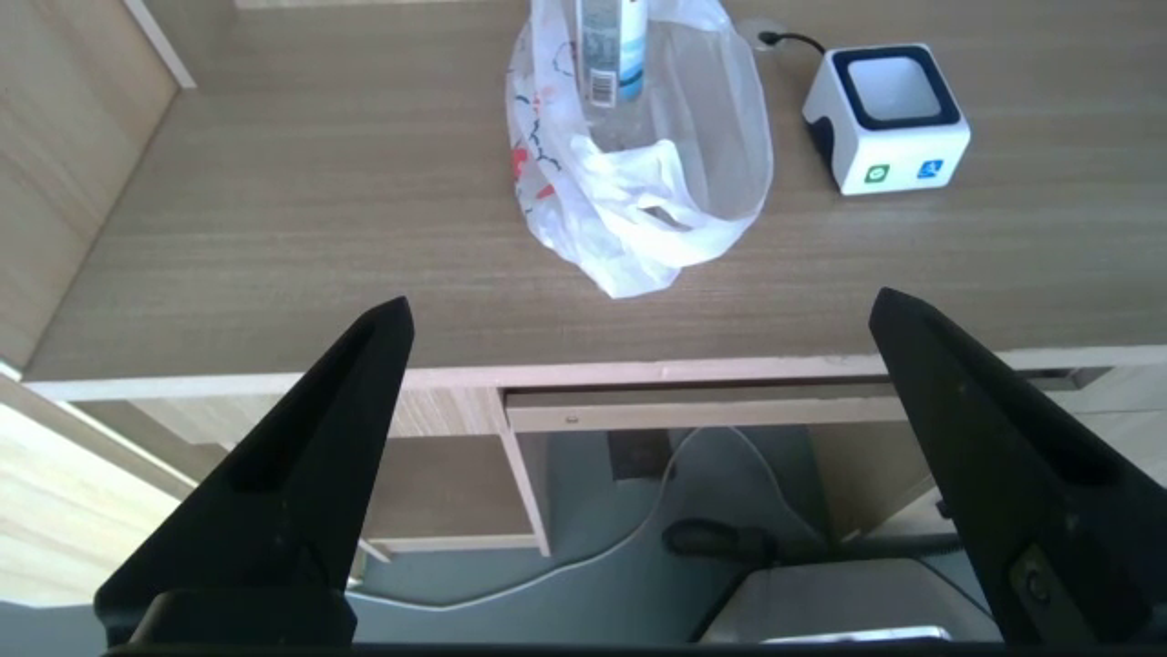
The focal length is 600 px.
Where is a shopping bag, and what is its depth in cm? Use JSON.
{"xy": [639, 156], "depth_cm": 33.9}
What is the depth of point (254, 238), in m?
0.471
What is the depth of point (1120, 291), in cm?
44.8
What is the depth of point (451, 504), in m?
0.954
